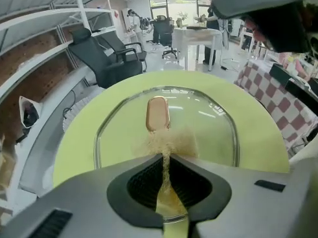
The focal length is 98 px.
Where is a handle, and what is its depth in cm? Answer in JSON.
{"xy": [157, 114], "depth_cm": 14.6}
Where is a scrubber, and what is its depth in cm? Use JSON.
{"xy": [167, 142], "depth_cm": 10.8}
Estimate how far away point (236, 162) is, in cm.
14.2
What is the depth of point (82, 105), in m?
0.934
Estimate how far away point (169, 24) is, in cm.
219.7
